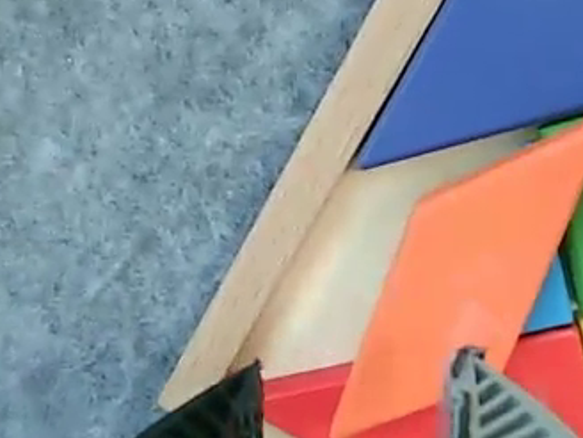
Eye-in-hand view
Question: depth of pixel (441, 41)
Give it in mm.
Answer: The camera is 141 millimetres from pixel (441, 41).

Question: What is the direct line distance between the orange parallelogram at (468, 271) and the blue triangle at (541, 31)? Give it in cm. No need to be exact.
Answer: It comes to 4 centimetres.

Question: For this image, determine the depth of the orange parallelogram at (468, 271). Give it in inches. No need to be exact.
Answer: It's 6 inches away.

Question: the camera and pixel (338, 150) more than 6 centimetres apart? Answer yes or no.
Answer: yes

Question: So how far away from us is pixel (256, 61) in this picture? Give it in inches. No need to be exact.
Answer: Depth: 6 inches.

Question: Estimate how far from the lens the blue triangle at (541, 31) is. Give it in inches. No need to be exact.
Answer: 5 inches.

